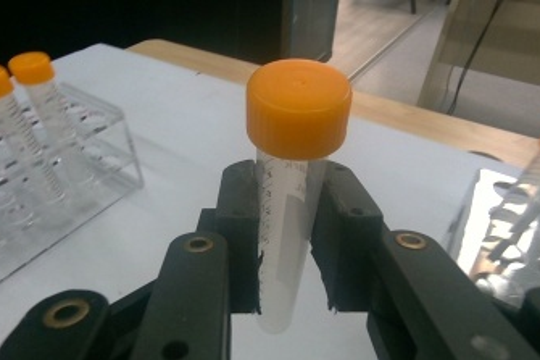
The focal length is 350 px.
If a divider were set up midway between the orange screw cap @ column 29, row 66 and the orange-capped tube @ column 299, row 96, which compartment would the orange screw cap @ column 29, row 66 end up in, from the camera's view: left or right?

Left.

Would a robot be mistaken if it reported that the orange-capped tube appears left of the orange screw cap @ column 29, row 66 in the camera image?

Yes.

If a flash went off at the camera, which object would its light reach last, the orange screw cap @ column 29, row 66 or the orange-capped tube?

The orange screw cap.

